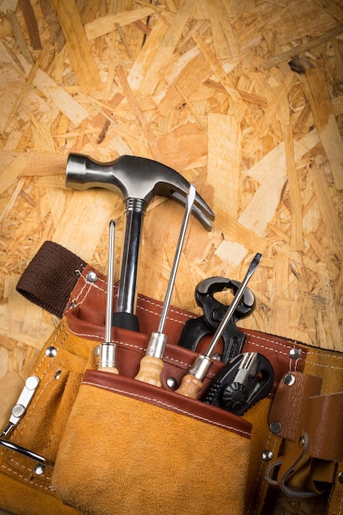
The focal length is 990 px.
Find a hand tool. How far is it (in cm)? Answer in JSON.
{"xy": [158, 336], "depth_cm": 74.7}
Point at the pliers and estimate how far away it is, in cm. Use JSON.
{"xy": [216, 316], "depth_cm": 80.7}
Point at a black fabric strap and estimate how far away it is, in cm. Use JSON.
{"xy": [51, 277], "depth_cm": 82.5}
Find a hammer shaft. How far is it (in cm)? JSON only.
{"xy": [129, 266], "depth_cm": 80.9}
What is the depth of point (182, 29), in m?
0.928
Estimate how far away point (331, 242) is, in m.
0.886
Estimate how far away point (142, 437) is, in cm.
71.5
